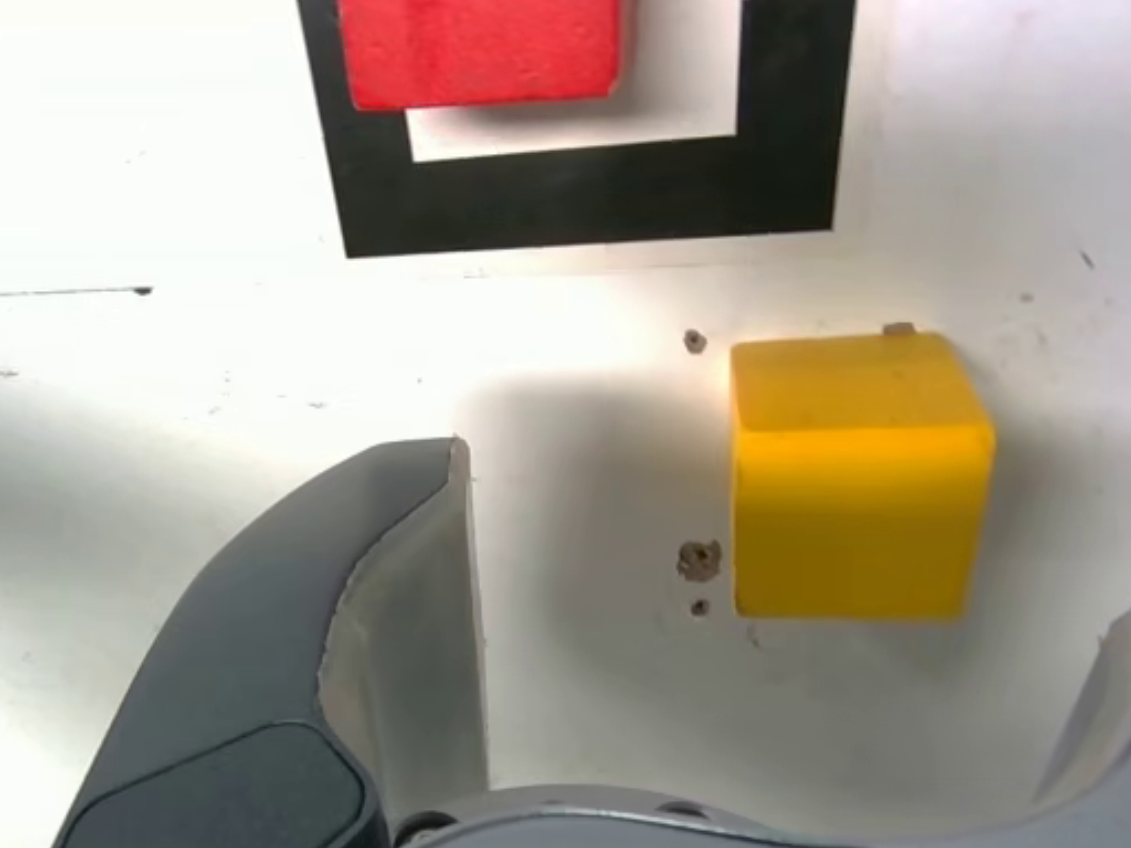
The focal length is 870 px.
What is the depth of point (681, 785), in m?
0.253
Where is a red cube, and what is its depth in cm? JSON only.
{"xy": [476, 43], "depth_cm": 12.0}
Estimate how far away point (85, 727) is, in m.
0.308
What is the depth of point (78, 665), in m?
0.289
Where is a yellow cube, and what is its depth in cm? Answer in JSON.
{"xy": [860, 473], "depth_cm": 14.3}
